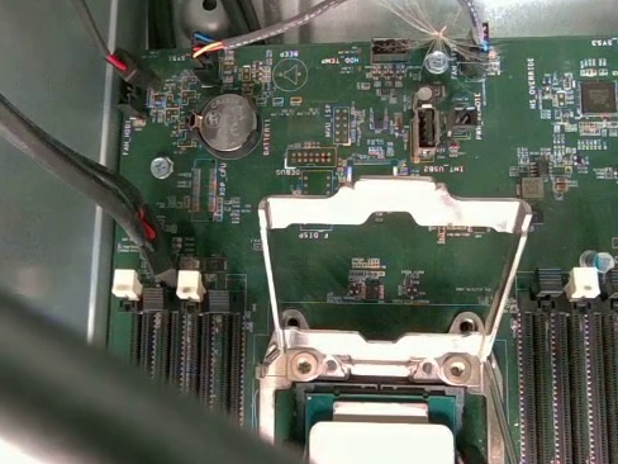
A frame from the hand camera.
Prompt: Along the viewing direction, how far away is the cpu cover at column 397, row 200? A rough figure will do.
Response: 12 centimeters

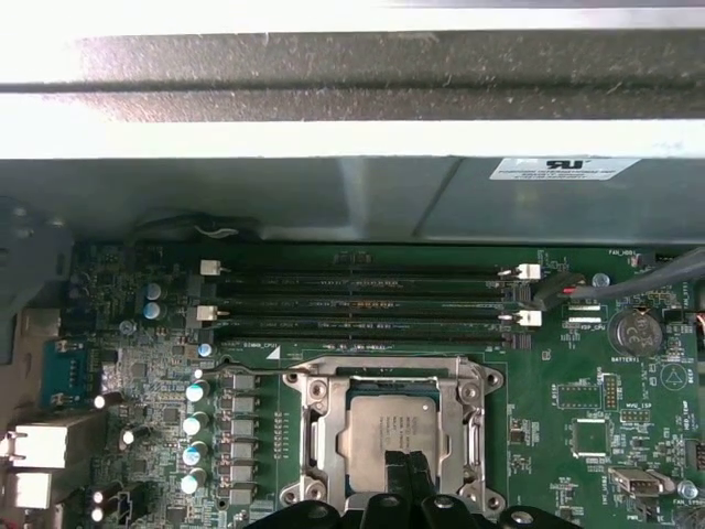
Prompt: Along the viewing direction, how far away is the cpu at column 380, row 435? A rough figure will do.
Response: 19 centimeters

